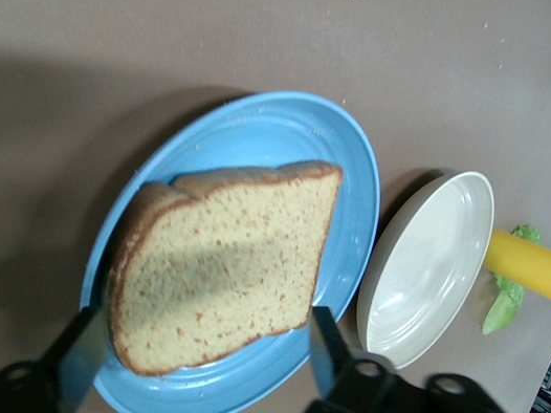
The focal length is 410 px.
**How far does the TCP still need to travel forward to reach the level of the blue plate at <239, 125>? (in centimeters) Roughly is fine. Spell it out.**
Five centimetres.

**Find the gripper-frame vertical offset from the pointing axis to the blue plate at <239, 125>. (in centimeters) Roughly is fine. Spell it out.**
Up: eight centimetres.

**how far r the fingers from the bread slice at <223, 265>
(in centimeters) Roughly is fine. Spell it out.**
Five centimetres.

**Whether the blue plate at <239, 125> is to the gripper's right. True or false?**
True.

